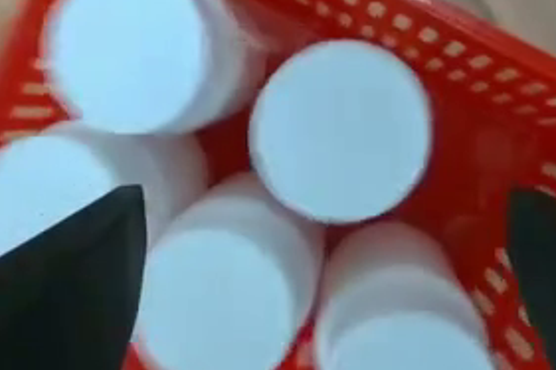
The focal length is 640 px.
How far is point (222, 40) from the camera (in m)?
0.140
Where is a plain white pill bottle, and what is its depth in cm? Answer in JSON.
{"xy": [236, 256], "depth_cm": 13.1}
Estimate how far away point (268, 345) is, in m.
0.131
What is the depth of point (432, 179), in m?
0.195
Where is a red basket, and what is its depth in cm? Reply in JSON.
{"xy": [539, 127], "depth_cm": 18.1}
